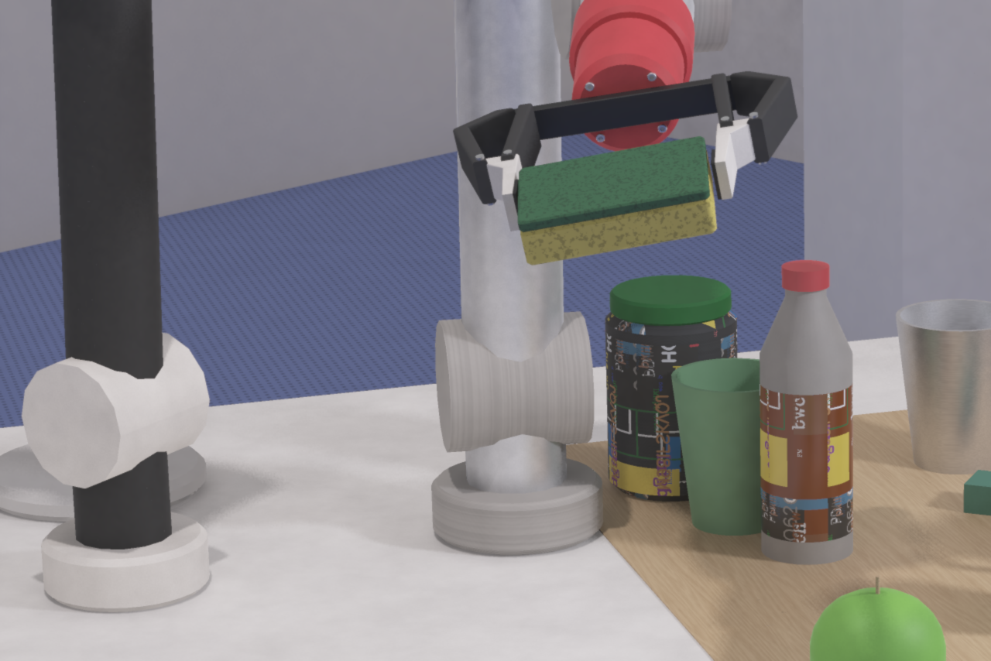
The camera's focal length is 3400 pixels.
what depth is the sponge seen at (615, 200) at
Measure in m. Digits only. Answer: 1.71
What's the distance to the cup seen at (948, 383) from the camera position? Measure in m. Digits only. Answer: 2.31
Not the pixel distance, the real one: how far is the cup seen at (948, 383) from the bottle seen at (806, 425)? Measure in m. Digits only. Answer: 0.20
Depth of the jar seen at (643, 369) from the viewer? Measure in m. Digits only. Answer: 2.27
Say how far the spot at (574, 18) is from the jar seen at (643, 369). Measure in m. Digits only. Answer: 0.39
